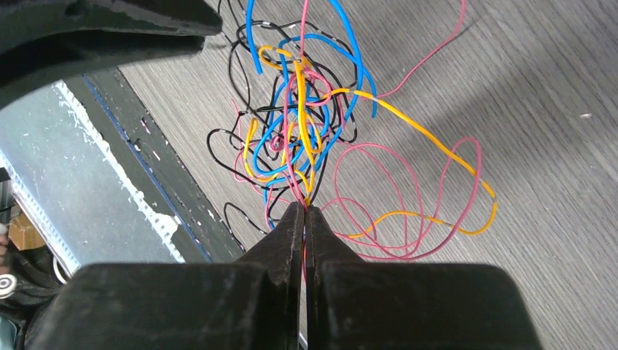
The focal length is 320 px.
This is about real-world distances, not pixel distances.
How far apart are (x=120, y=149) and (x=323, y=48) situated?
0.298 m

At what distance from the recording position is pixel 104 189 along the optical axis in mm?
441

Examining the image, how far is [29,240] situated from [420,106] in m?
0.891

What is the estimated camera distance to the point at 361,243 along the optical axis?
0.249m

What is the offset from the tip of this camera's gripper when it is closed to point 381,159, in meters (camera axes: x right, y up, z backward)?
(0.051, 0.028, -0.065)

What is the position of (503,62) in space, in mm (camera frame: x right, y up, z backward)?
(99, 59, -161)

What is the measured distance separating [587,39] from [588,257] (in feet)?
0.376

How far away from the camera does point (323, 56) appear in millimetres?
209

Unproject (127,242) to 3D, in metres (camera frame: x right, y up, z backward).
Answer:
(-0.270, -0.098, -0.461)

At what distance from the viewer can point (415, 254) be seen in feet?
0.745

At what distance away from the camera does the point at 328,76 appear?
8.38 inches

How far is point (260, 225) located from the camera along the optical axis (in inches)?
11.89

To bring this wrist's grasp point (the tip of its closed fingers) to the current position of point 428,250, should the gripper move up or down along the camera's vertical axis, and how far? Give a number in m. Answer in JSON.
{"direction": "down", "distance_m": 0.035}

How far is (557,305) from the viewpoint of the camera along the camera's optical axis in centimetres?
19.0

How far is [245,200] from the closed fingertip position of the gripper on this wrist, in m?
0.161

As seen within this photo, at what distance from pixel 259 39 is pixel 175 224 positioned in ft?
0.811

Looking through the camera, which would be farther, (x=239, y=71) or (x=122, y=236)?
(x=122, y=236)

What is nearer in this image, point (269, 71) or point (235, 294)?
point (235, 294)

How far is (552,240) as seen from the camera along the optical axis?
178mm

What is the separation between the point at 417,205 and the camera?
0.699 ft

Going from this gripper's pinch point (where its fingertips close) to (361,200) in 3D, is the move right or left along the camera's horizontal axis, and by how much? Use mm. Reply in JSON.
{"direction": "right", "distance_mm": 41}

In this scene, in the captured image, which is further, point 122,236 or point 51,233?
point 51,233

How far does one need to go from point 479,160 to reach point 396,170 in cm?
5.1

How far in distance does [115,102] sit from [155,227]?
0.159 m

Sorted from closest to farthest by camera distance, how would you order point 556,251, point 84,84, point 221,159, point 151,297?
1. point 151,297
2. point 556,251
3. point 221,159
4. point 84,84

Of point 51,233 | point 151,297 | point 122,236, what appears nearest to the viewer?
point 151,297

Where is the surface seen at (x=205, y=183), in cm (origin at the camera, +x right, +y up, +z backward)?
(-10.7, -0.7, -32.2)
